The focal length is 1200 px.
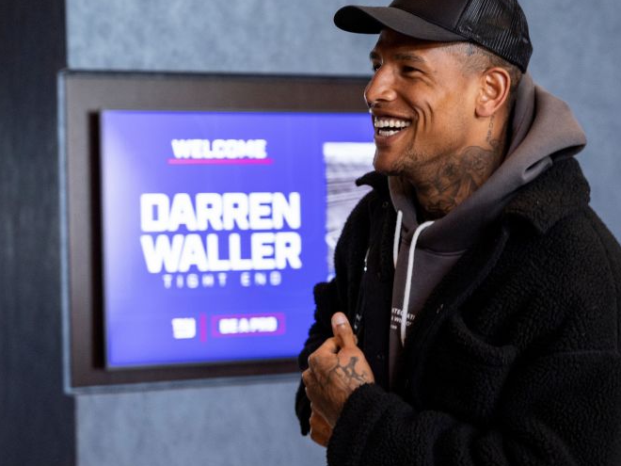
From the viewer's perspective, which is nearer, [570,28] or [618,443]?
[618,443]

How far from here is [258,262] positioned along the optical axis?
4.28 meters

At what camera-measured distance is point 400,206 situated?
1728mm

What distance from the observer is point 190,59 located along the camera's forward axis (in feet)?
13.7

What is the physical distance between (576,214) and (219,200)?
9.03ft

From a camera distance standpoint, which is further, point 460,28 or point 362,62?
point 362,62

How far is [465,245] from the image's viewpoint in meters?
1.62

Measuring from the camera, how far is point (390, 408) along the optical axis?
1.50 metres

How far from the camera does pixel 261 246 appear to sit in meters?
4.28

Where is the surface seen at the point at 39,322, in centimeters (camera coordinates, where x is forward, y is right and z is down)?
(432, -97, 32)

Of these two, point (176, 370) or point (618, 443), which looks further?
point (176, 370)

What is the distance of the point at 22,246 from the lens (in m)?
4.47

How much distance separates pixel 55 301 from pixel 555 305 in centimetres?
295

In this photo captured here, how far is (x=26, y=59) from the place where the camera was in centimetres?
435

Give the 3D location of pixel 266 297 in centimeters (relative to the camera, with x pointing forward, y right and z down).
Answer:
(430, -16, 23)

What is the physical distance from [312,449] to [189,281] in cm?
76

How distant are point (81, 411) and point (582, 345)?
290 cm

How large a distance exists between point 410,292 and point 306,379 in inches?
7.3

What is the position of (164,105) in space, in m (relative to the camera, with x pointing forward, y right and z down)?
(4.16, -0.51, -0.44)

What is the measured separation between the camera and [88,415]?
408 centimetres

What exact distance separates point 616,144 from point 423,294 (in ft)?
11.1
